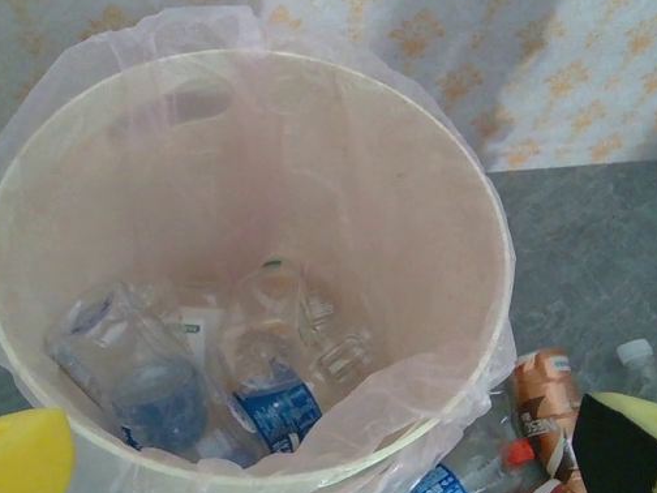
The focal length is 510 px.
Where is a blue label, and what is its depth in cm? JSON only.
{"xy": [284, 415], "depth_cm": 37.2}
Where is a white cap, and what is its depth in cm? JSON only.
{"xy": [638, 347], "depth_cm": 58.8}
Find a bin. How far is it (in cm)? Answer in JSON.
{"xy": [194, 144], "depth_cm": 37.3}
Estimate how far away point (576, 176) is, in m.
0.751
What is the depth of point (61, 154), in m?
0.284
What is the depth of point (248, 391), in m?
0.375
